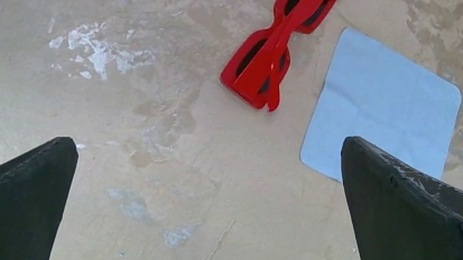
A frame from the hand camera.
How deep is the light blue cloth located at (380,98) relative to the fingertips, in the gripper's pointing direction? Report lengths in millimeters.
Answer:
168
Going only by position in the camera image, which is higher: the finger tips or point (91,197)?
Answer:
the finger tips
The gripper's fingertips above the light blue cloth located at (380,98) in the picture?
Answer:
no
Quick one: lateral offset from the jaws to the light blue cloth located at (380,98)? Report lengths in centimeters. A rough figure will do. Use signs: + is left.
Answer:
-15
